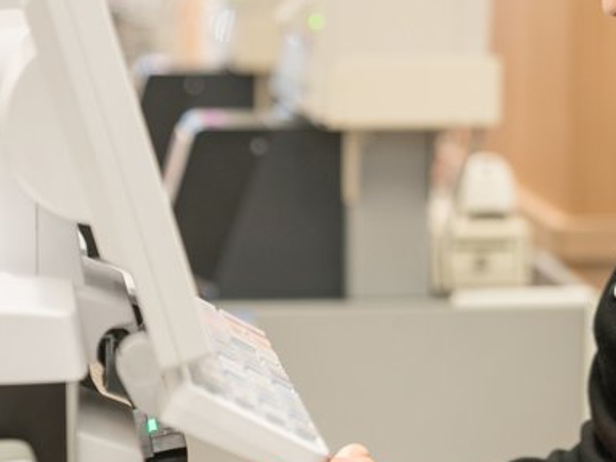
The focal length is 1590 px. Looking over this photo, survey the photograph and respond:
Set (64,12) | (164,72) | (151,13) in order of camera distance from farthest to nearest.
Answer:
(151,13), (164,72), (64,12)

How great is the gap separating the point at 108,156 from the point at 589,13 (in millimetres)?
3104

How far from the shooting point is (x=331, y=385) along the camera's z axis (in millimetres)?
3191

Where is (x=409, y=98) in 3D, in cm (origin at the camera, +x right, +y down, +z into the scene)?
(20, -27, 317)

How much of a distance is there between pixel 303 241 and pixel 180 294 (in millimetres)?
2270

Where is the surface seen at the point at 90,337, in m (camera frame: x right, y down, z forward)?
(-0.16, 0.08, 1.15)

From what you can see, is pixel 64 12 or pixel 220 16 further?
pixel 220 16

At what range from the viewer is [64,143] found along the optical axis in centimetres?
109

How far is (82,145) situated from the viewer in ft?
3.42

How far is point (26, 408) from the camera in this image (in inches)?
42.5

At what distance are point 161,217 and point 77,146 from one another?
0.24ft

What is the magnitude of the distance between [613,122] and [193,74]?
1.30 meters

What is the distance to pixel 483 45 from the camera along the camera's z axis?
10.5 feet

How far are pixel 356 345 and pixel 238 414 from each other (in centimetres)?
215

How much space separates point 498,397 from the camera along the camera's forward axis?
3.23 m

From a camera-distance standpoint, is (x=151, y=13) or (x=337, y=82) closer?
(x=337, y=82)

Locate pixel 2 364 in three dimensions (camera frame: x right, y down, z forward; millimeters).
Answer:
(-204, 90, 1074)

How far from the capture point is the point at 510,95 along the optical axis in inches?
191

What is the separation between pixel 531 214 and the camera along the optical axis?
4353 mm

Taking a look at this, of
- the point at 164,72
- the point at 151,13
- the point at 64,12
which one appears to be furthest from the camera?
the point at 151,13

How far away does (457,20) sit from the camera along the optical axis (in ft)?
10.5

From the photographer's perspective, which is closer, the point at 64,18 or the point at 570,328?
the point at 64,18

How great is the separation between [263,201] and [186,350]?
7.42ft
